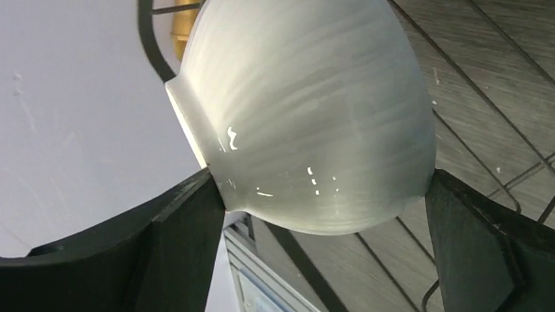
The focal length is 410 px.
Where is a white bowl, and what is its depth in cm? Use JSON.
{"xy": [299, 97], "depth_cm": 11.2}
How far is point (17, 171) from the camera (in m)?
0.385
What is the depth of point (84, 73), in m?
0.399
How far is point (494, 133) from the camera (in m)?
0.232
